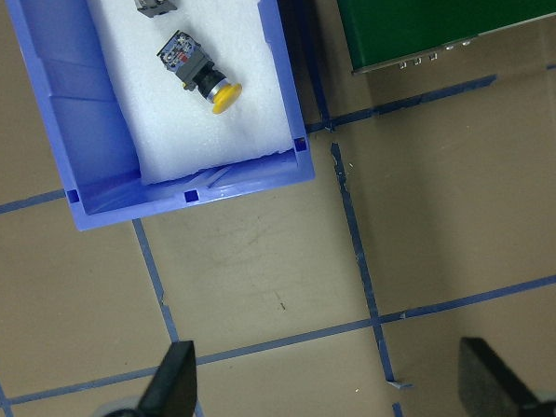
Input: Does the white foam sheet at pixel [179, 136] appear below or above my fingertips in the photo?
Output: The white foam sheet at pixel [179, 136] appears above the fingertips in the photo.
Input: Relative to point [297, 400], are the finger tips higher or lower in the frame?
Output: The finger tips are higher in the frame.
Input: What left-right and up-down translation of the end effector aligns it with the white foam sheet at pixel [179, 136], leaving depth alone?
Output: I'd say 130 mm to the left and 85 mm up.
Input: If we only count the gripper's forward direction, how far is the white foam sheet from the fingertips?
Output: It's 299 mm.
